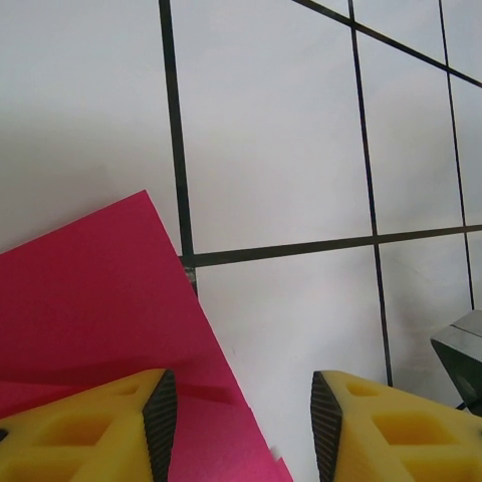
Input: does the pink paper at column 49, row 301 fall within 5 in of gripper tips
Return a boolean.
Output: True
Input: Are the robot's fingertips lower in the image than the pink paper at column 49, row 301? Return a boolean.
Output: True
